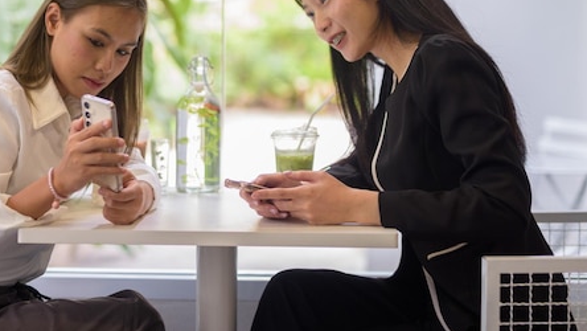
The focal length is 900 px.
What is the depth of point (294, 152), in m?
2.043
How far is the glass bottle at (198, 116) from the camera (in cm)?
222.1
